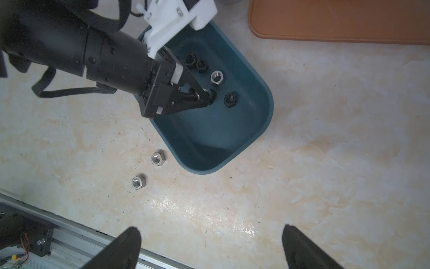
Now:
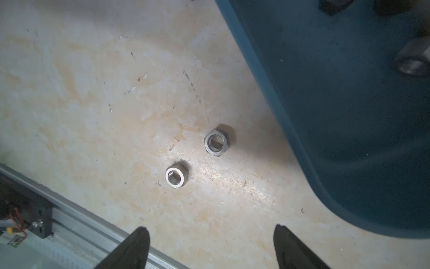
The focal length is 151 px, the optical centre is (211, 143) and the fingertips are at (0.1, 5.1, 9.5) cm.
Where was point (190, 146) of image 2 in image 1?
[146, 164]
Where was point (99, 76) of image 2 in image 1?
[97, 134]
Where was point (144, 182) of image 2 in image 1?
[120, 192]
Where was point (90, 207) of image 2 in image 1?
[82, 220]
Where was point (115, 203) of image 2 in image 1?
[100, 213]
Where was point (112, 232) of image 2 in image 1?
[97, 237]
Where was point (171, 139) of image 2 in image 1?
[135, 162]
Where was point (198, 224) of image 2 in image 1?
[153, 213]
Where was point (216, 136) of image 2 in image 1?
[156, 156]
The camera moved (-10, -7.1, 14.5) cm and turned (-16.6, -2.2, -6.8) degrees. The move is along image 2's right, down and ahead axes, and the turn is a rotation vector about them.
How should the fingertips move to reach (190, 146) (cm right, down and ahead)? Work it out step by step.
Match in image 1: (146, 164)
Lens distortion: small
Corrected for the turn = (146, 164) rotated by (16.6, 2.2, 6.8) degrees = (153, 113)
Parallax in x = 153 - 190 = -37 px
Pixels from centre = 153 - 211 = -58 px
Depth = (focal length * move right - pixels from centre * move ahead) / parallax = (151 * (-10) - (-58) * 14.5) / (-37) = (-1510 - (-841)) / (-37) = -669 / (-37) = 18.1 cm
Right of the camera = (x - centre x) * depth / focal length = (190 - 211) * 18.1 / 151 = -2.5 cm
Down from the camera = (y - centre y) * depth / focal length = (146 - 143) * 18.1 / 151 = 0.4 cm
From the fingertips = (right, down, depth) - fingertips = (-2.5, 0.4, 18.1) - (0.1, 5.1, 9.5) = (-2.6, -4.7, 8.6) cm
If I closed now, would that point be between the fingertips? no
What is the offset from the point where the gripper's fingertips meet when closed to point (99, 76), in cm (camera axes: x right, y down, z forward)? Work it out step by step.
Match in image 1: (97, 134)
Lens distortion: small
Corrected for the turn = (97, 134) rotated by (16.6, 2.2, 6.8) degrees = (102, 75)
Parallax in x = 102 - 99 = 3 px, too small to triangulate
Depth ≈ 18.7 cm
Right of the camera ≈ -14.0 cm
Down from the camera ≈ -7.8 cm
From the fingertips = (right, down, depth) - fingertips = (-14.0, -7.8, 18.7) - (0.1, 5.1, 9.5) = (-14.1, -12.9, 9.2) cm
If I closed now, would that point be between the fingertips? no
